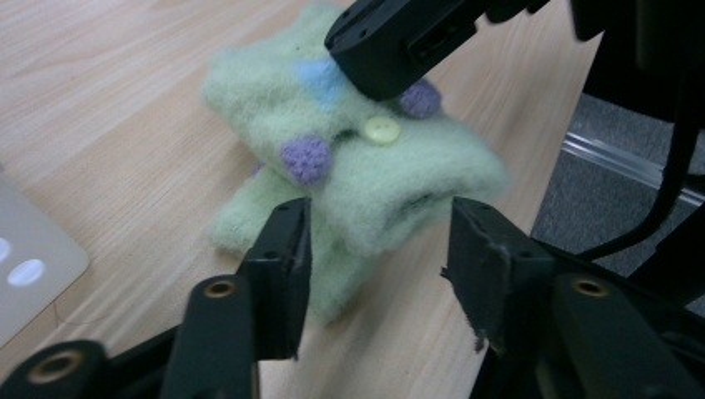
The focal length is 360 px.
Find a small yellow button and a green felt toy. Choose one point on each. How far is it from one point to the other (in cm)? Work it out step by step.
Small yellow button: at (379, 130), depth ≈ 11.6 cm
Green felt toy: at (379, 158), depth ≈ 11.4 cm
Difference in the image plane ≈ 0.9 cm
Depth difference = 11.6 − 11.4 = 0.2 cm
Straight-line distance = √(difference in the image plane² + depth difference²) = √(0.9² + 0.2²) = 0.9 cm
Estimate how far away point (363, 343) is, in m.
0.129
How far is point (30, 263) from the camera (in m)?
0.109
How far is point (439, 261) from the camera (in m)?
0.149
